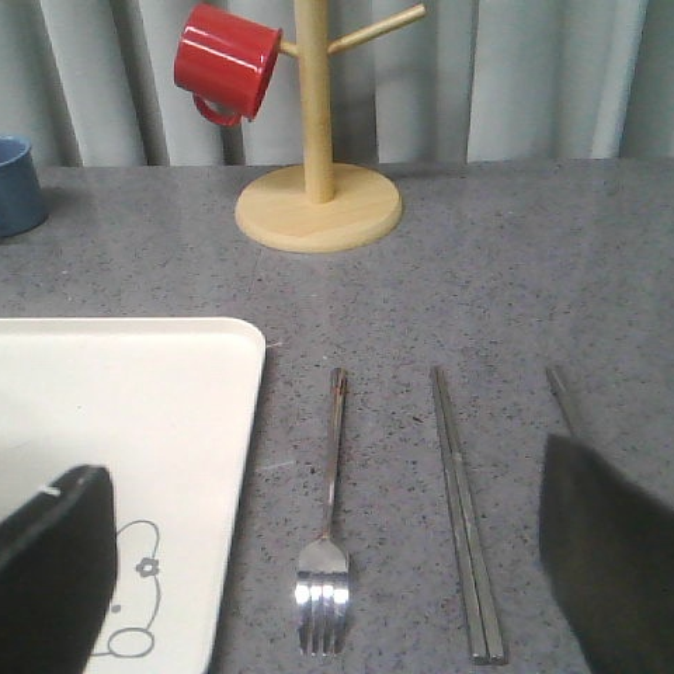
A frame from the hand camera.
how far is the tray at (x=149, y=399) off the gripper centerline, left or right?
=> It comes to 11.1 centimetres left.
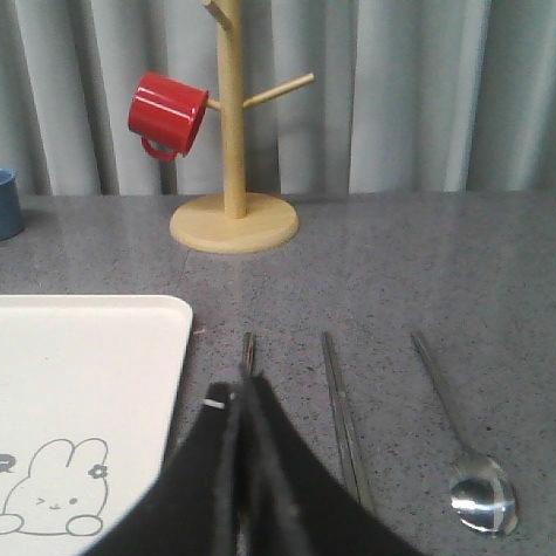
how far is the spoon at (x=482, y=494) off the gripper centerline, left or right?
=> It comes to 13.9 centimetres right.
